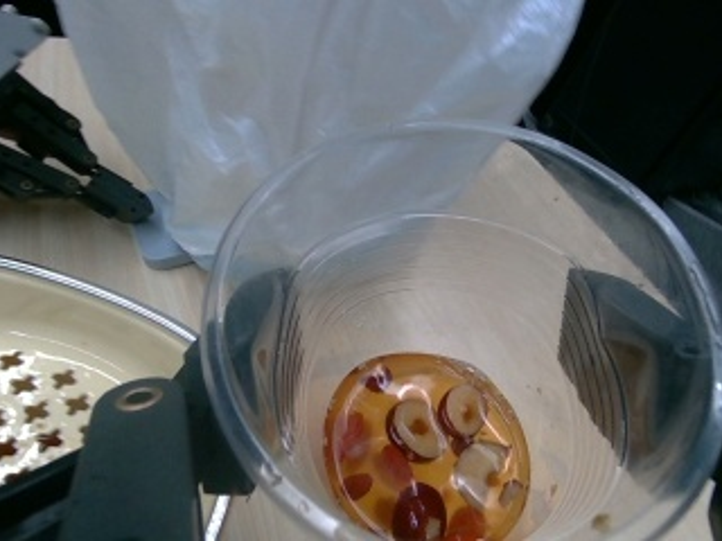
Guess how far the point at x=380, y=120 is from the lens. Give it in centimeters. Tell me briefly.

The depth is 21.8 centimeters.

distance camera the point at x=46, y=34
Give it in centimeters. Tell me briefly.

Around 24.7 centimeters.

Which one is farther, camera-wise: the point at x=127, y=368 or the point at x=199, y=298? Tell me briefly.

The point at x=199, y=298 is further.

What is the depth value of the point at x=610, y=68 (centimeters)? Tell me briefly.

148.0 centimeters, roughly.

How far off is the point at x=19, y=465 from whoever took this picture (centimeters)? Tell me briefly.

Its depth is about 14.9 centimeters.

